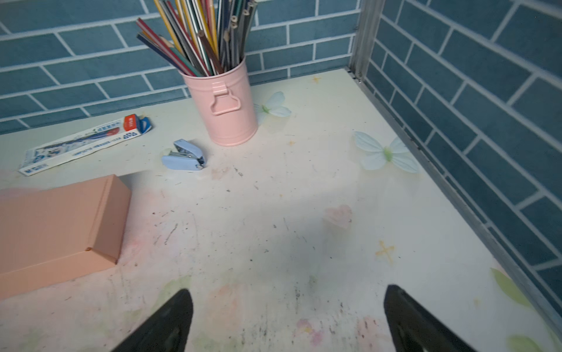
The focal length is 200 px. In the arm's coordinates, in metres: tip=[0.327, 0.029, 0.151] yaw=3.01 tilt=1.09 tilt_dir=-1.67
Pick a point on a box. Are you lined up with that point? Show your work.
Box: pixel (63, 225)
Where the gripper would land if lowered straight down: (294, 319)
Gap right in the picture ≈ -0.276 m
Gap up in the picture ≈ 0.093 m
Picture right, in the arm's axes = (cos(yaw), sin(yaw)) = (cos(3.01), sin(3.01)) = (-0.991, 0.131)
Picture up, in the arm's axes = (-sin(yaw), cos(yaw)) = (-0.131, -0.991)
Move = gap right * picture right + gap up * picture up = -0.276 * (-0.991, 0.131) + 0.093 * (-0.131, -0.991) = (0.261, -0.128) m
Target = tip + move = (0.327, 0.029) + (0.261, -0.128) = (0.588, -0.099) m
Distance to move = sqrt(0.261^2 + (-0.128)^2) = 0.291 m
Lined up (within 0.02 m)? 0.291 >= 0.02, so no
